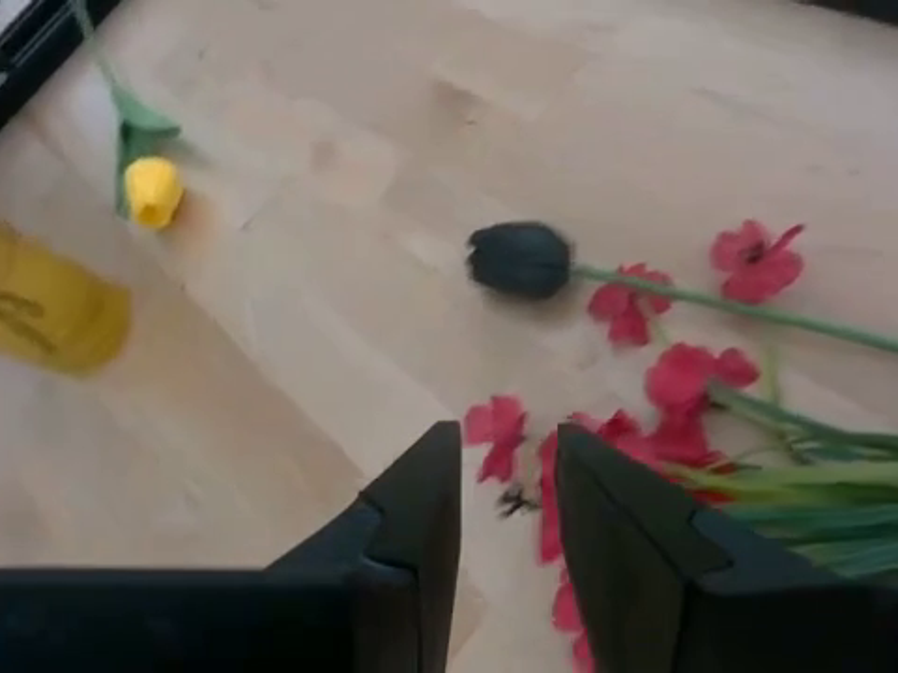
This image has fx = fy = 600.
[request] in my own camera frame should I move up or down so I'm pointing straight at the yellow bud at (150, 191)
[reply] Up
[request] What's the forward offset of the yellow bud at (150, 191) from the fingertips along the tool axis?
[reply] 271mm
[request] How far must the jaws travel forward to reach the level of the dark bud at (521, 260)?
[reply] 153mm
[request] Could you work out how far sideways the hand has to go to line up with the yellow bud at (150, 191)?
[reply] 194mm to the left
